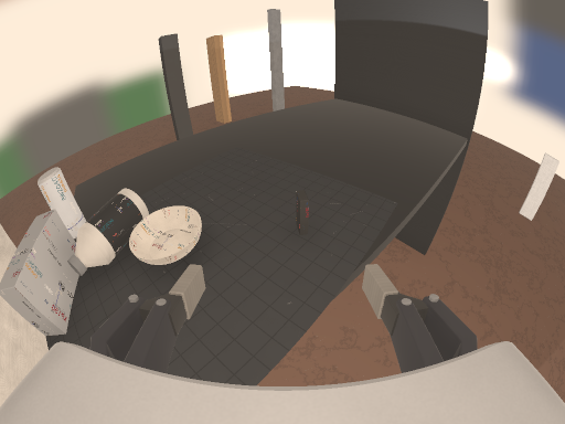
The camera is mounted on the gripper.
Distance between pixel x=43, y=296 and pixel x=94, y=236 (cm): 11.1
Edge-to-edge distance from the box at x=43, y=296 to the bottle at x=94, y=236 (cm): 1.1
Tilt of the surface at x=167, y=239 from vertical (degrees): 90
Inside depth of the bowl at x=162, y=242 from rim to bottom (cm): 2.8
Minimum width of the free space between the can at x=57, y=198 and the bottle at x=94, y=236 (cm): 8.4
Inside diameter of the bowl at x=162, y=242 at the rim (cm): 10.6
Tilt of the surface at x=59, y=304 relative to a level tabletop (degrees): 90
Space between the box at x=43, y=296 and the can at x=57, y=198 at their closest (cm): 5.7
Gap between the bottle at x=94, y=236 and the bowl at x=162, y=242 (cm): 1.1
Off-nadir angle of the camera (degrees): 52
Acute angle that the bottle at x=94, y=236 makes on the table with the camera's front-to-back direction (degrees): 18
